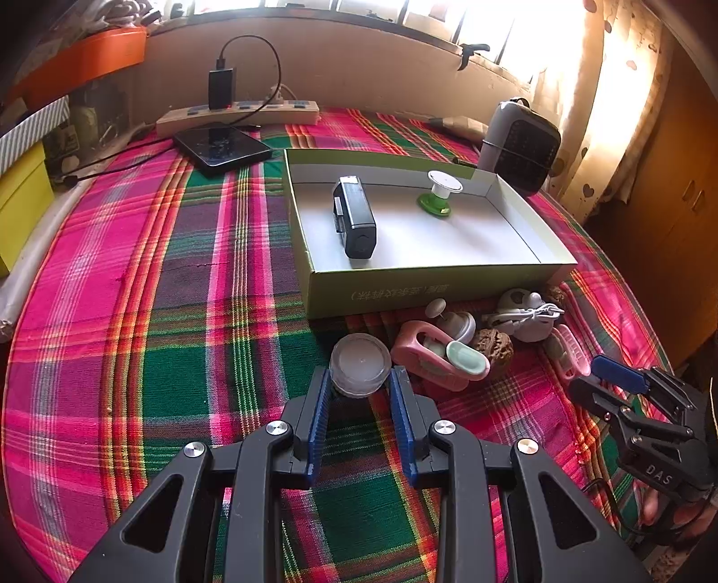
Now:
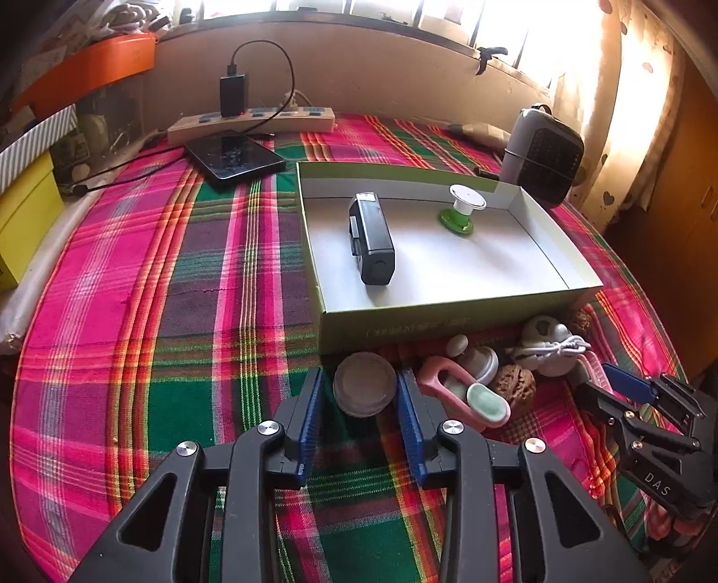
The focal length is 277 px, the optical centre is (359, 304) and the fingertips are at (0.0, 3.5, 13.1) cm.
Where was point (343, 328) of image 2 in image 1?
[330, 292]
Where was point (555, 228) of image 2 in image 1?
[530, 212]
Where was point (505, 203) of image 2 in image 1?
[482, 190]
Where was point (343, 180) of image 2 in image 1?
[328, 166]
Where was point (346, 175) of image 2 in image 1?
[330, 162]
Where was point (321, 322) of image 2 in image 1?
[310, 283]
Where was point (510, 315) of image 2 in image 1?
[486, 286]
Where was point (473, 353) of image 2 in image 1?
[451, 316]
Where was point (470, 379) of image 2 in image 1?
[449, 339]
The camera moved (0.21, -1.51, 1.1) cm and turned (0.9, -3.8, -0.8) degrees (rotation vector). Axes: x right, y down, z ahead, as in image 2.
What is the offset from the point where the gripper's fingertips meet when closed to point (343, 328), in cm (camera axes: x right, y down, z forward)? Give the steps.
Match in image 1: (330, 292)
Lens distortion: small
Corrected for the turn = (330, 292) rotated by (-0.9, 3.8, 0.8) degrees = (349, 296)
Shift in y = 296 - 328 = -32 px
Pixels from centre = 296 - 304 = -8 px
Depth = (focal length · move down - pixels from centre · move ahead) / shift = (277 · (-1.51) - (-8) · 1.1) / (-32) = (-418.27 - (-8.8)) / (-32) = -409.47 / (-32) = 12.8 cm
Right of the camera = (x - centre x) · depth / focal length = (343 - 359) · 12.8 / 277 = -0.7 cm
Down from the camera = (y - centre y) · depth / focal length = (328 - 304) · 12.8 / 277 = 1.1 cm
Offset = (right, down, depth) - fingertips = (-0.7, 1.1, 12.8) - (0.0, 3.5, 13.1) = (-0.7, -2.4, -0.3) cm
If I closed now, would that point be between the fingertips? no
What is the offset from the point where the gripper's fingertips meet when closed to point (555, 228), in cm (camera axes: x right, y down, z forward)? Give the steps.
Match in image 1: (530, 212)
Lens distortion: too large to triangulate
Depth ≈ 21.8 cm
Right of the camera ≈ 19.6 cm
Down from the camera ≈ -7.6 cm
Offset = (right, down, depth) - fingertips = (19.6, -7.6, 21.8) - (0.0, 3.5, 13.1) = (19.6, -11.1, 8.7) cm
If I closed now, would that point be between the fingertips? no
